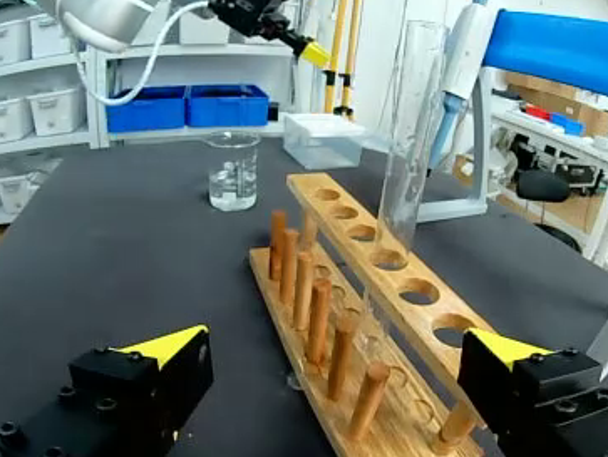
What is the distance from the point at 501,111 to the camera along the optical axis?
1800mm

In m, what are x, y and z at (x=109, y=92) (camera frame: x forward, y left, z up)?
(1.695, 1.132, 0.747)

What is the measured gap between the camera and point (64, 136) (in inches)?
59.29

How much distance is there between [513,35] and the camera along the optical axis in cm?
26.0

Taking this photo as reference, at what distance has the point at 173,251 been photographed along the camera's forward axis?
0.34 metres

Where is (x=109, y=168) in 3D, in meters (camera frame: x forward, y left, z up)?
(0.527, 0.331, 0.096)

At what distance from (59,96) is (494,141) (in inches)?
135.41

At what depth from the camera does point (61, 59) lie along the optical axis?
50.86 inches

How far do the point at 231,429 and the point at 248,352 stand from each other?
0.06m

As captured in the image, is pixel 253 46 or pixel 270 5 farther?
pixel 253 46

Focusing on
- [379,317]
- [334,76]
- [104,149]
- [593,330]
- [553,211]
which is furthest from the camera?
[553,211]

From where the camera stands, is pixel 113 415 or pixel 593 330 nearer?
pixel 113 415

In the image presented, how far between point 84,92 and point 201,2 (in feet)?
5.53

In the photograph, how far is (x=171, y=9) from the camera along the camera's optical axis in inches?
53.54

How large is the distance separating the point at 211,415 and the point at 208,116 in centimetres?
165.3

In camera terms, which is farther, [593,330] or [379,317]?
[593,330]

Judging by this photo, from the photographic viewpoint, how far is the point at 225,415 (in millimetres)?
186

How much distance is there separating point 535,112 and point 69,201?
230.7cm

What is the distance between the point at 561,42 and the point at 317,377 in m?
0.33

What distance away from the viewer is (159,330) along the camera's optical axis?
0.24 metres

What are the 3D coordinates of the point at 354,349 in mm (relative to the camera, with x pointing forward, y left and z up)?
(218, -31, -78)

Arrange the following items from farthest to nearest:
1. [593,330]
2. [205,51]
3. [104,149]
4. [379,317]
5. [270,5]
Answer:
[205,51]
[104,149]
[270,5]
[593,330]
[379,317]

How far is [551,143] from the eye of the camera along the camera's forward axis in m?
1.49
